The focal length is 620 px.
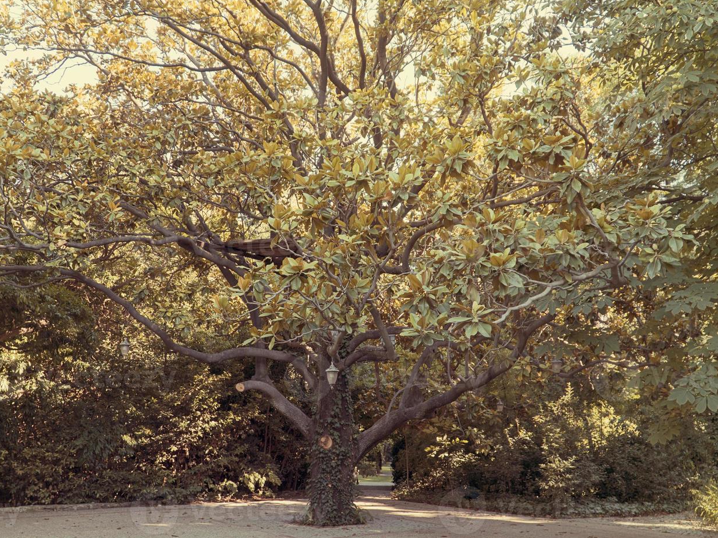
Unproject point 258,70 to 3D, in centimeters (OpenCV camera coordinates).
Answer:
(-178, -351, 1088)

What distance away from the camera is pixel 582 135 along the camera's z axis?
807cm

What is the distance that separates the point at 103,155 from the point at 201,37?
3.85 m

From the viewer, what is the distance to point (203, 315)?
11405mm

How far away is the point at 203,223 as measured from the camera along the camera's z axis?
399 inches

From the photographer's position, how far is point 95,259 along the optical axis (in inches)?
459

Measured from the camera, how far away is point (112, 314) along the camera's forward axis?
45.1 feet

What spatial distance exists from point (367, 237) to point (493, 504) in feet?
27.2

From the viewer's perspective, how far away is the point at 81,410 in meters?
12.0

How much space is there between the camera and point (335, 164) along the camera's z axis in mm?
6635

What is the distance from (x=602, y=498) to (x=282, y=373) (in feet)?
23.4

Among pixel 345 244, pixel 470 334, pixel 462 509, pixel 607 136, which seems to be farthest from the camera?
pixel 462 509

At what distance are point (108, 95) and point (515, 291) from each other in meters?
8.75

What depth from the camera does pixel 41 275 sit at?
34.5ft

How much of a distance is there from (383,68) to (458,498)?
892 cm

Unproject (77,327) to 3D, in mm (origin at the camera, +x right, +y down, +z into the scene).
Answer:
(-5225, 1087, 11405)

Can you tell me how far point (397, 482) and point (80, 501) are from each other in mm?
7423

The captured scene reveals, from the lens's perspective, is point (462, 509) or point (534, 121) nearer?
point (534, 121)

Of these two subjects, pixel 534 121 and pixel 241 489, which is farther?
pixel 241 489

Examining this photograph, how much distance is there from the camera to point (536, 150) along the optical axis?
616 centimetres

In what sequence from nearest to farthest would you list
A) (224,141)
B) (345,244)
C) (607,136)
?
(345,244) < (607,136) < (224,141)

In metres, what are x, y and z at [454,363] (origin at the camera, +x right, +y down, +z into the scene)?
(1.73, 1.73, 11.30)

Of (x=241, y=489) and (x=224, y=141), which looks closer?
(x=224, y=141)
